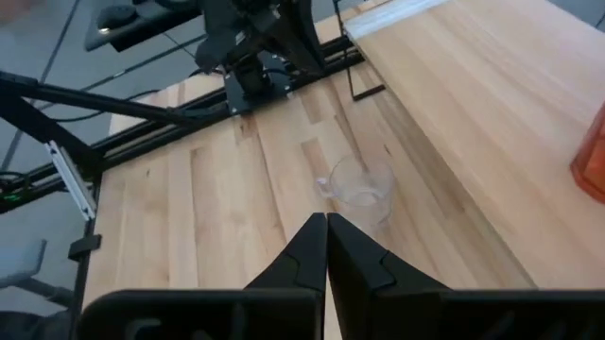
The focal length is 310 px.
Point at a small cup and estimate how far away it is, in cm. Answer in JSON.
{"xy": [357, 184], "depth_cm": 44.7}
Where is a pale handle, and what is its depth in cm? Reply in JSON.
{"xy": [324, 187], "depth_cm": 45.9}
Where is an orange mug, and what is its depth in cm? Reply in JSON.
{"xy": [589, 161], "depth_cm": 22.1}
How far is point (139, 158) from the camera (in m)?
0.61
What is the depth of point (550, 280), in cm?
20.3
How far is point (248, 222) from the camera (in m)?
0.46
